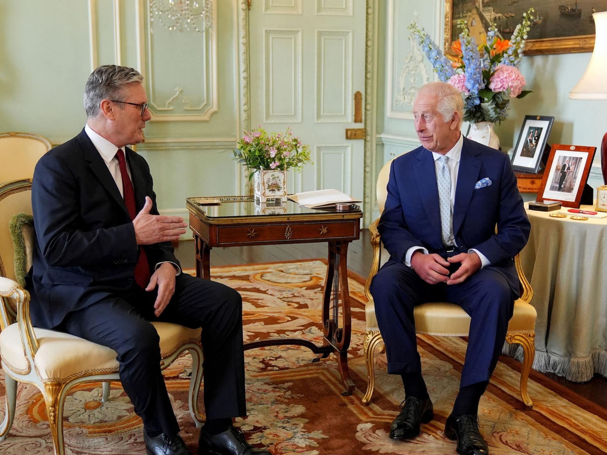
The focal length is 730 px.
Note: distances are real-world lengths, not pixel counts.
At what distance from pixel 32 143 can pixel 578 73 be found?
391 cm

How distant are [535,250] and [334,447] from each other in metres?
1.43

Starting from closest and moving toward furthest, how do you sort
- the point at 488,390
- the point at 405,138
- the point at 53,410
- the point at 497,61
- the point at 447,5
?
the point at 53,410 → the point at 488,390 → the point at 497,61 → the point at 447,5 → the point at 405,138

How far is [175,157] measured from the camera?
624 centimetres

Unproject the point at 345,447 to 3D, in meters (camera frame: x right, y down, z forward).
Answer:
(0.15, 0.77, 2.56)

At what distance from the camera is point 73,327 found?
238 centimetres

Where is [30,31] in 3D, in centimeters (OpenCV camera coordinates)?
(-212, -152, 570)

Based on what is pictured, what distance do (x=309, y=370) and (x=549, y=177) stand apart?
5.05 ft

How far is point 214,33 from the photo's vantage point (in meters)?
6.12

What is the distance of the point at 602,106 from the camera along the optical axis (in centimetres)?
398

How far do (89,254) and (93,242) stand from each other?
43 mm

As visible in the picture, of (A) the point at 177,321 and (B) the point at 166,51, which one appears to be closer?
(A) the point at 177,321

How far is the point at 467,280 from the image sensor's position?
2.81m

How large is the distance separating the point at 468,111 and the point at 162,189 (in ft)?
9.68

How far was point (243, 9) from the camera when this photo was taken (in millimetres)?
6180

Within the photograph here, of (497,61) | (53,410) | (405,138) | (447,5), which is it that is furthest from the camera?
(405,138)

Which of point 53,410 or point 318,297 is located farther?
point 318,297

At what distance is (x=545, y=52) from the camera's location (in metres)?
4.33

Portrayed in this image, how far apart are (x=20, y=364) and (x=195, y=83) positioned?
13.6 ft

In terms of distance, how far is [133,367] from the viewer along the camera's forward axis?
89.4 inches

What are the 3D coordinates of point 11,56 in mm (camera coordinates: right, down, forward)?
(-2259, -1325, 5679)

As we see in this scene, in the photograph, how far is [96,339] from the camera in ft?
7.58

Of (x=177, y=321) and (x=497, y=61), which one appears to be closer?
(x=177, y=321)
